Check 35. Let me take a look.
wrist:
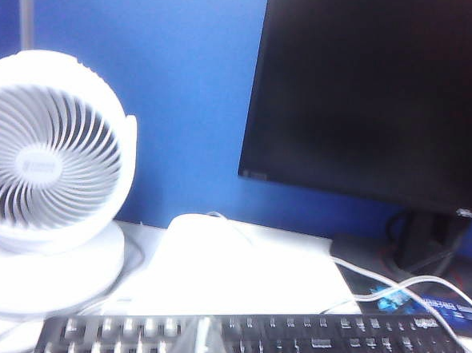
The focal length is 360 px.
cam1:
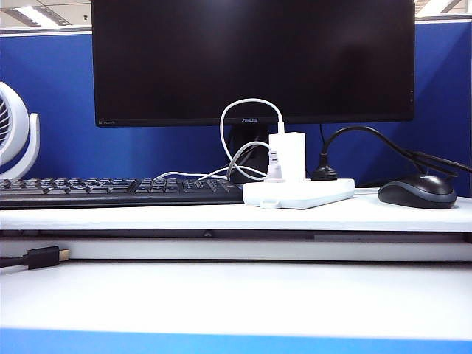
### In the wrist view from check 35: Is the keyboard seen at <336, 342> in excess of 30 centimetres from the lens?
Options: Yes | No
Yes

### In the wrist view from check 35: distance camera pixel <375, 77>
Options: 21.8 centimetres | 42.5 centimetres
42.5 centimetres

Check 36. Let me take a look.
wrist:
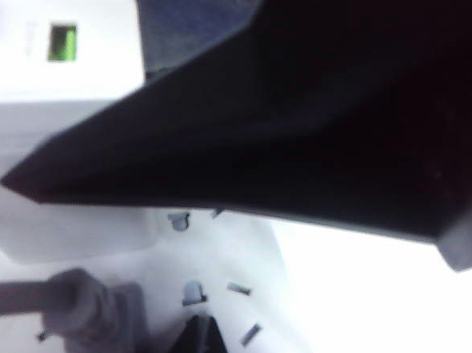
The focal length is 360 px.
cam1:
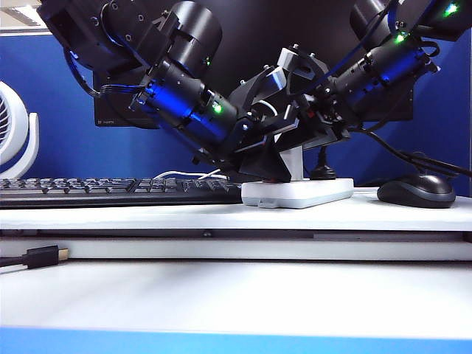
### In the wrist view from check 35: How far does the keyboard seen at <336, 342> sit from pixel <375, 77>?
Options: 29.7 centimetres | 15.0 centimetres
29.7 centimetres

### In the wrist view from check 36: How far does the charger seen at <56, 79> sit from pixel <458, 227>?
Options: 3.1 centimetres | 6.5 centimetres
6.5 centimetres

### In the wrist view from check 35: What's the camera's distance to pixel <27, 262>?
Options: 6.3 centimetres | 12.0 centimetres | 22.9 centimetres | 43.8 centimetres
43.8 centimetres

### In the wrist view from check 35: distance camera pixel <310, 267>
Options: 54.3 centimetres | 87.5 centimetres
54.3 centimetres

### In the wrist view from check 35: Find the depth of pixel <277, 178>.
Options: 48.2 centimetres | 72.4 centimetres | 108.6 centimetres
48.2 centimetres

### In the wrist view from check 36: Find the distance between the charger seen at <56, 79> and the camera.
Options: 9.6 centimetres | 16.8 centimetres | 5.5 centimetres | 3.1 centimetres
5.5 centimetres

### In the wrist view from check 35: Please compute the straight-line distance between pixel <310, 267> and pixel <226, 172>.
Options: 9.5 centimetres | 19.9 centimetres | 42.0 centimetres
19.9 centimetres

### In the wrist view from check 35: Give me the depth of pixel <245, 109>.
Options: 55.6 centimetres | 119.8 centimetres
55.6 centimetres

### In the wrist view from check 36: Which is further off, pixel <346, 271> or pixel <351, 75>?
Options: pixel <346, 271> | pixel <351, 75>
pixel <346, 271>

